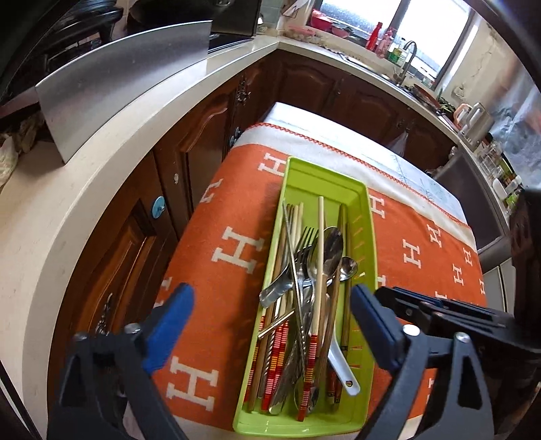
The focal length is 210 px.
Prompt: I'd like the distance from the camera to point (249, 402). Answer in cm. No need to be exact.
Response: 14

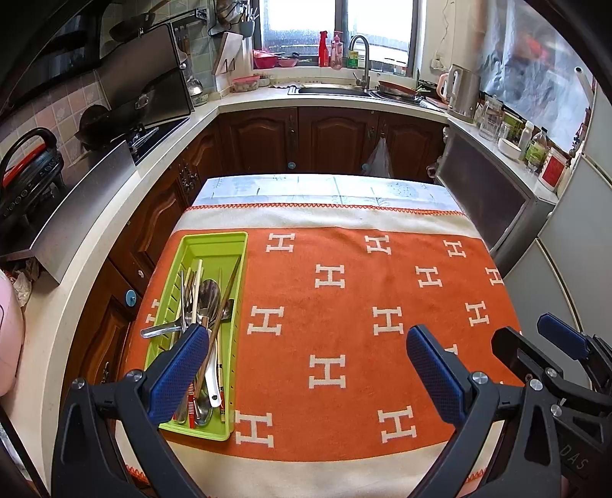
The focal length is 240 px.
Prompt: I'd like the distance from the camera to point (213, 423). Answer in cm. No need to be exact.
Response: 22

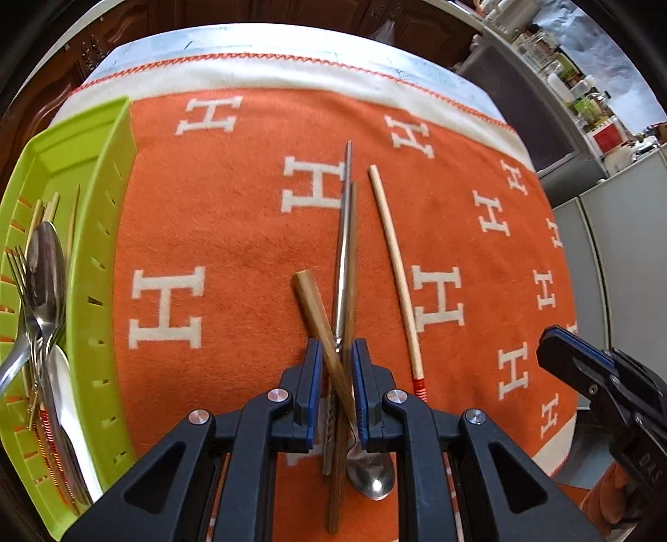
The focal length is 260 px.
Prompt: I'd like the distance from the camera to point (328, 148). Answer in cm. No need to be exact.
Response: 17

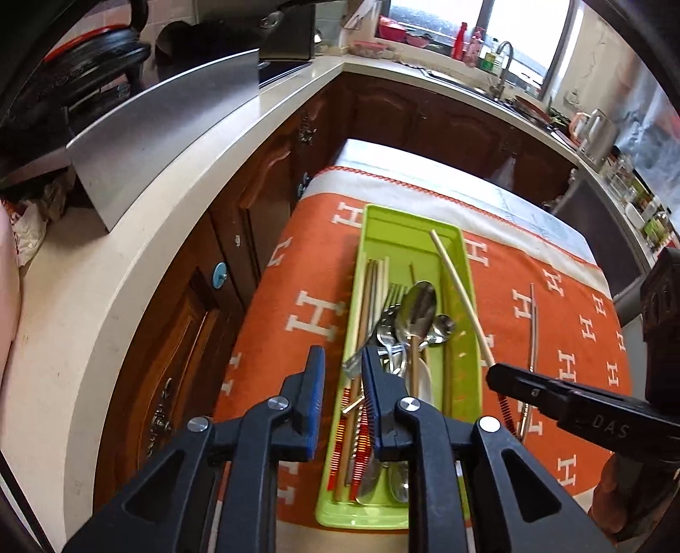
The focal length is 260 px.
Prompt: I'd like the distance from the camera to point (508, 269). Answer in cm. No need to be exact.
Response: 32

